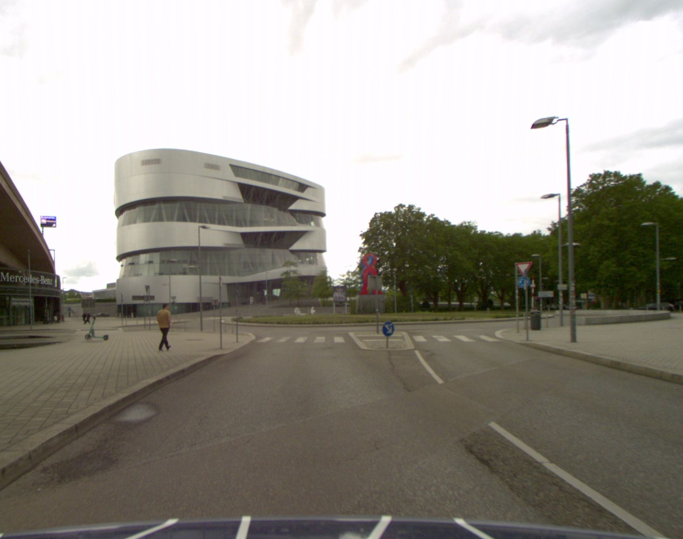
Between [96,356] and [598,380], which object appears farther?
[96,356]

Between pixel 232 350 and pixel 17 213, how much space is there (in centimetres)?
2970

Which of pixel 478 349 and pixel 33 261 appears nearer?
pixel 478 349

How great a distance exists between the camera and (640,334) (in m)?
18.9

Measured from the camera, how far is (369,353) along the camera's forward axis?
13.6 meters

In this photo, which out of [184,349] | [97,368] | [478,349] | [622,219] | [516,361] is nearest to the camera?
[97,368]

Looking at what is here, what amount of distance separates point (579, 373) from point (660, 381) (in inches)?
49.6

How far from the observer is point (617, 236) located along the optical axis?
231 ft

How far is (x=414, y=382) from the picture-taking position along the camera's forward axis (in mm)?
8472

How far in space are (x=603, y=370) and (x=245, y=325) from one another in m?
33.3

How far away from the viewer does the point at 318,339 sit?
20.1 m

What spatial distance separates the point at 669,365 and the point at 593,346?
432 cm

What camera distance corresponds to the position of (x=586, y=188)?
73585 mm

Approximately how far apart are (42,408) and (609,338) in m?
18.4

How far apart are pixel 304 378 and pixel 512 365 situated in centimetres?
547

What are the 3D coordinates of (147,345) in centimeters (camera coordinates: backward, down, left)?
(-1727, 346, 895)

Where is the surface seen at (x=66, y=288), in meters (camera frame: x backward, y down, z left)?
(-65.99, 3.14, 50.06)

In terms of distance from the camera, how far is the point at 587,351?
12.6m

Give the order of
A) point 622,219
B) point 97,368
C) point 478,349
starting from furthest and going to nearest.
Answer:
point 622,219 → point 478,349 → point 97,368

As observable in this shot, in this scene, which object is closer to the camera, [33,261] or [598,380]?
[598,380]

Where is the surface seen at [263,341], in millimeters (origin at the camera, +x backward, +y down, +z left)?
(-18559, 3338, 3756)

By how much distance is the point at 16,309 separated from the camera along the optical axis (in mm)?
51526

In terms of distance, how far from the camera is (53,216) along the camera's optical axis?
171 feet
